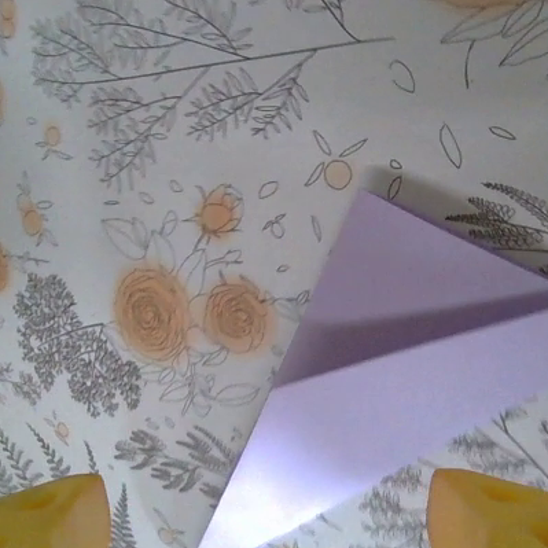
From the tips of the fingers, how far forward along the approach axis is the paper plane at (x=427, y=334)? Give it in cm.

7.0

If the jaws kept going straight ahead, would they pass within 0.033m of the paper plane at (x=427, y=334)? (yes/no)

No.

